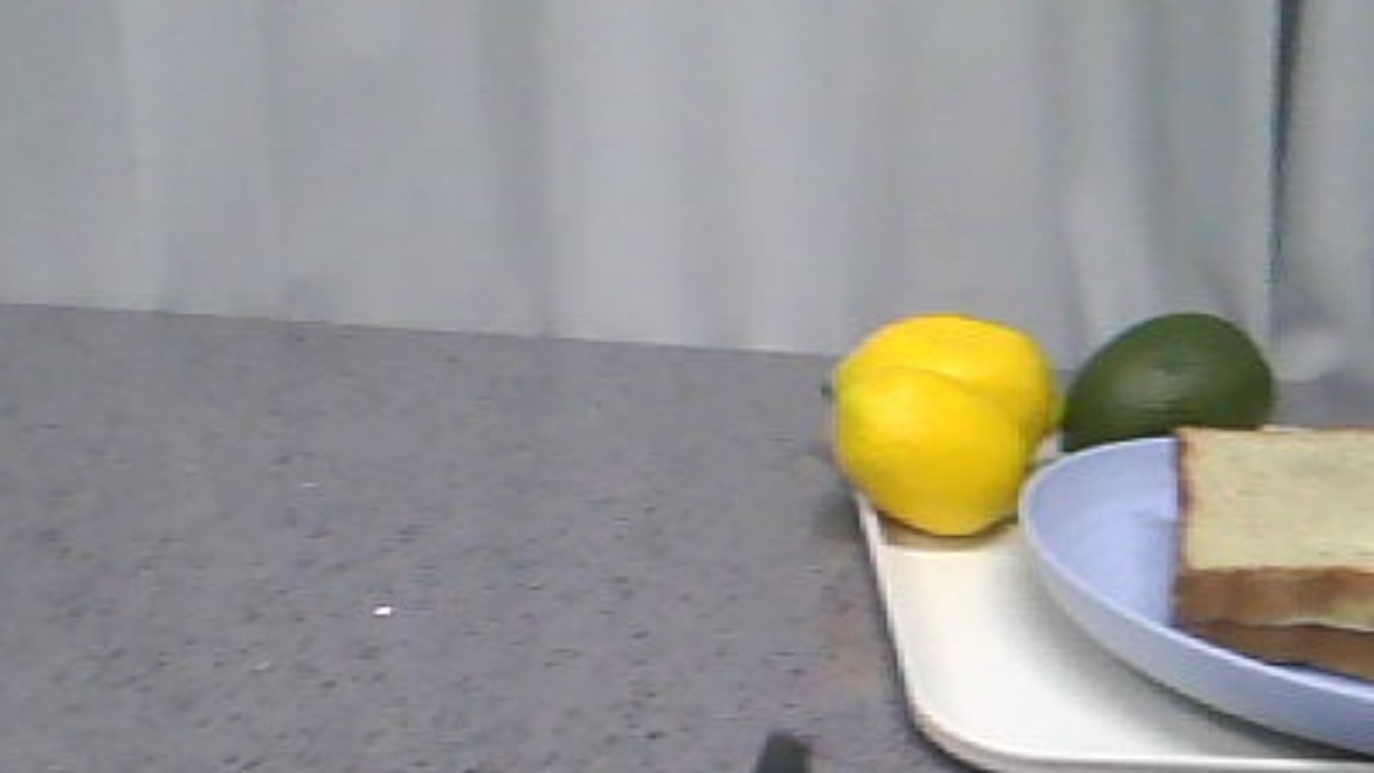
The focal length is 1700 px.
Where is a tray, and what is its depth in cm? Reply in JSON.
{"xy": [1009, 688], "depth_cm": 53.5}
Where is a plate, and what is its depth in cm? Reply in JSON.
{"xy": [1096, 515], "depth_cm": 62.1}
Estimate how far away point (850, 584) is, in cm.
58.9
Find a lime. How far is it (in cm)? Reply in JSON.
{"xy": [1172, 370], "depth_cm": 64.6}
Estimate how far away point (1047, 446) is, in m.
0.694
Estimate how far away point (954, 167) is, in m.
0.762
